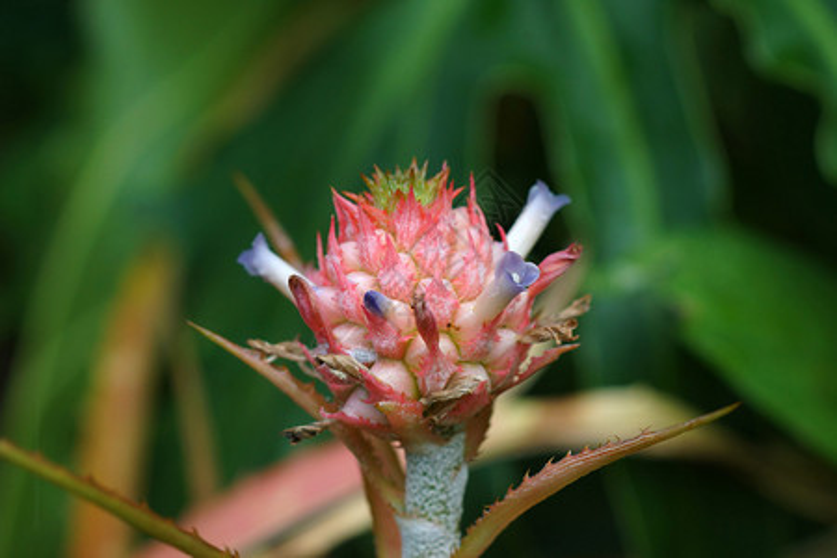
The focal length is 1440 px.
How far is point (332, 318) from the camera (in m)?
0.250
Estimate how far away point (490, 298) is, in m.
0.242
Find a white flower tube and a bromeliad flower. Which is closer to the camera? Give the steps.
White flower tube: at (534, 218), depth ≈ 26.2 cm
Bromeliad flower: at (421, 305), depth ≈ 23.3 cm
Comparison: 23.3 < 26.2
Closer: bromeliad flower
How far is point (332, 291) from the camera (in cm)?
25.1
